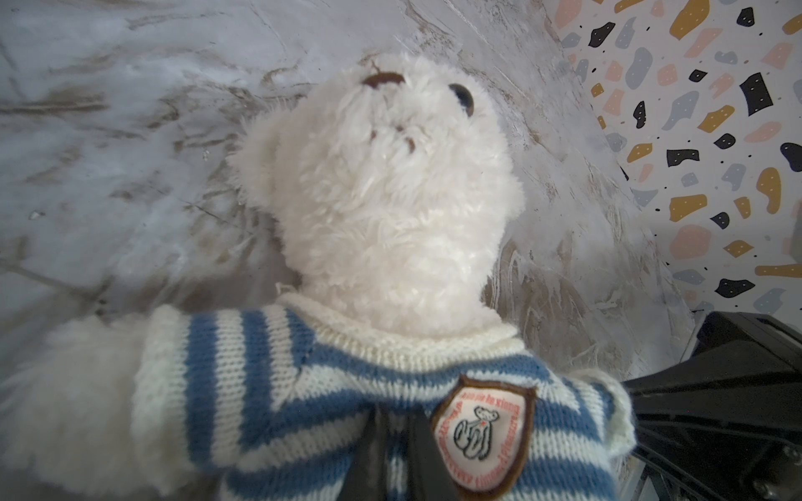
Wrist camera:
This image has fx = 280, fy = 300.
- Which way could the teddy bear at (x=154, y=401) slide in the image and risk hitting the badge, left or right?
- right
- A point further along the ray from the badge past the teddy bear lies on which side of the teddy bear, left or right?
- left
